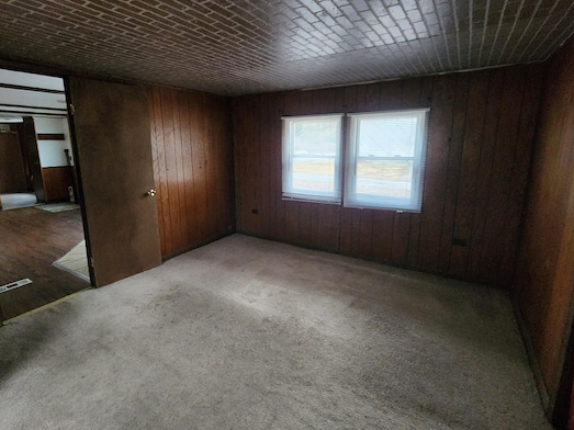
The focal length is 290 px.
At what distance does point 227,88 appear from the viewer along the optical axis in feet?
12.7

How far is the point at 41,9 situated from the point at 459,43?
2.81 meters

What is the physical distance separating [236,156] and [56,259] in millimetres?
3004

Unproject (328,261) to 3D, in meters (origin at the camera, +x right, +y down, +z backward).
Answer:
(0.55, 0.62, -3.98)

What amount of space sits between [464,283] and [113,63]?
432 centimetres

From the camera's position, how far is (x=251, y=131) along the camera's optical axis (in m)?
4.56

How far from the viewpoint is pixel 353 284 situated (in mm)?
3348

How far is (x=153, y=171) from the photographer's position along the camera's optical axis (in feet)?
11.7

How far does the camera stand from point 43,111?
6.26m

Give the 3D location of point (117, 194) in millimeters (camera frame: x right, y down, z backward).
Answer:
(-1934, -236, -3193)

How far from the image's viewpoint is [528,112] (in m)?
2.93

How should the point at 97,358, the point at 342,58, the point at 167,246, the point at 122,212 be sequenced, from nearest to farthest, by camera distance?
the point at 97,358 → the point at 342,58 → the point at 122,212 → the point at 167,246

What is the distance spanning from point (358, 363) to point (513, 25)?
250 centimetres

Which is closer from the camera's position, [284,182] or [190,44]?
[190,44]

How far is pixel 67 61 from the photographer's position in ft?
8.04

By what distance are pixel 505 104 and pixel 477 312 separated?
2061 mm

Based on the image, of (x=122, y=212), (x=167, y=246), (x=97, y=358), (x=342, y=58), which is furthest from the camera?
(x=167, y=246)

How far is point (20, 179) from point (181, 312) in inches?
396

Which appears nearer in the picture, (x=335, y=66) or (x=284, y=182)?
(x=335, y=66)

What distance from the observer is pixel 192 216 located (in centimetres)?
431

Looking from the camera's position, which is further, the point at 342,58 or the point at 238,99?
the point at 238,99

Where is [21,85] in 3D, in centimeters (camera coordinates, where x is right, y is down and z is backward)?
(-335, -164, -339)

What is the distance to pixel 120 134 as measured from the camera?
3129mm
